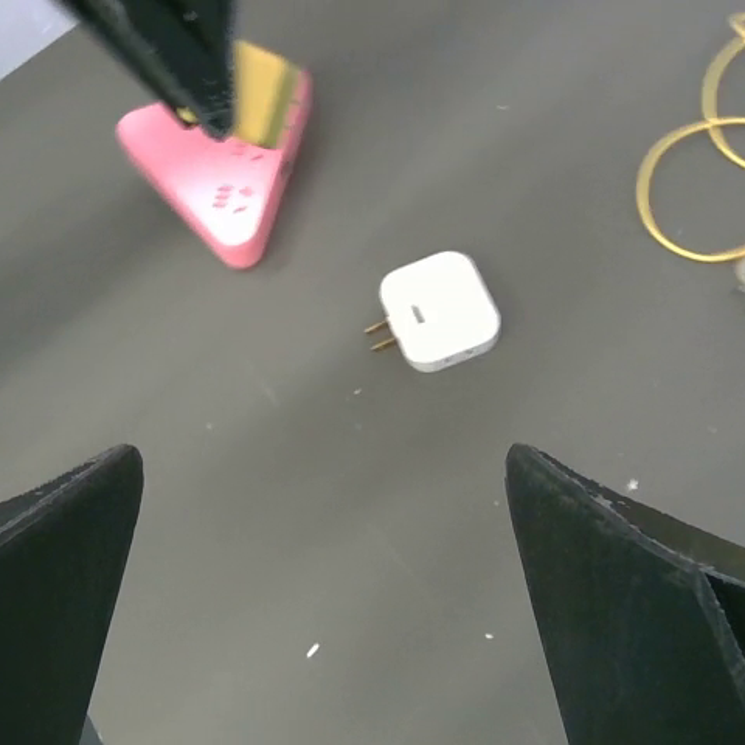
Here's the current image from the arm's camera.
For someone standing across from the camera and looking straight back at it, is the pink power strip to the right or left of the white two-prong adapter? right
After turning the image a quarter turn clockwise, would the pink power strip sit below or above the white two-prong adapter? above
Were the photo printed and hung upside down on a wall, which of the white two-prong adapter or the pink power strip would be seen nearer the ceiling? the white two-prong adapter
